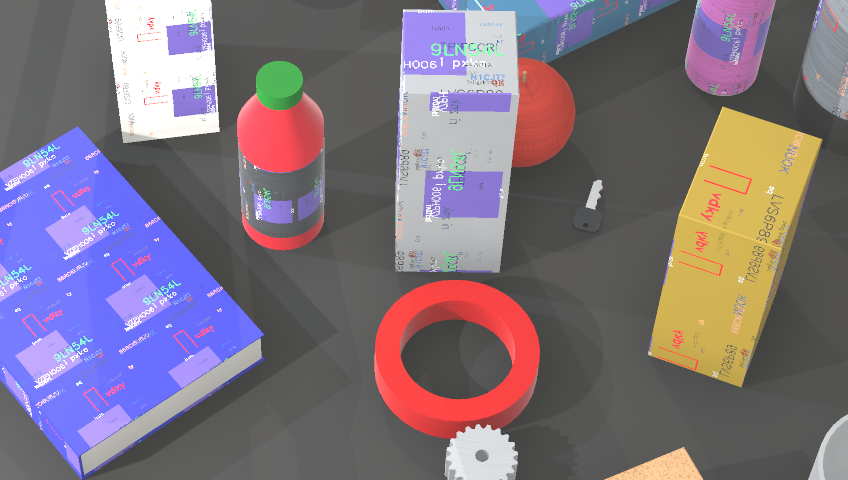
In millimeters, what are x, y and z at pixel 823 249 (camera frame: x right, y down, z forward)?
(277, 7, 1612)

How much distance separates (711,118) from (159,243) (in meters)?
0.41

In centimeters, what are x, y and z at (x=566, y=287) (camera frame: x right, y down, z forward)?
(9.7, 3.2, 158.7)

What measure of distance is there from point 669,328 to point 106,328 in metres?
0.37

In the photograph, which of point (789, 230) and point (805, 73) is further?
point (805, 73)

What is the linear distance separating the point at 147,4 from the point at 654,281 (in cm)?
39.1

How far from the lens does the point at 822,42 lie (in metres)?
1.59

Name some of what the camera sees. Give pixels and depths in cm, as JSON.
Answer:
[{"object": "box", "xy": [455, 139], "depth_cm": 146.3}]

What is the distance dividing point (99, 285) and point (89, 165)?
9.8 centimetres

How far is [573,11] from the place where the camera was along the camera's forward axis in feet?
5.45

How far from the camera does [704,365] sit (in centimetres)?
154.3

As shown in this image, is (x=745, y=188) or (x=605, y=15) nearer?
(x=745, y=188)

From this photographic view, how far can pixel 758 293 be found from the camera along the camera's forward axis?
4.772ft

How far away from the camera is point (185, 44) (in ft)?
5.12

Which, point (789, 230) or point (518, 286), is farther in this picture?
point (518, 286)

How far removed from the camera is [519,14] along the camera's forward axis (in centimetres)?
165.5

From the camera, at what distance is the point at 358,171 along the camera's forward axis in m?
1.64

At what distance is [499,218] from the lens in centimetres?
153.6
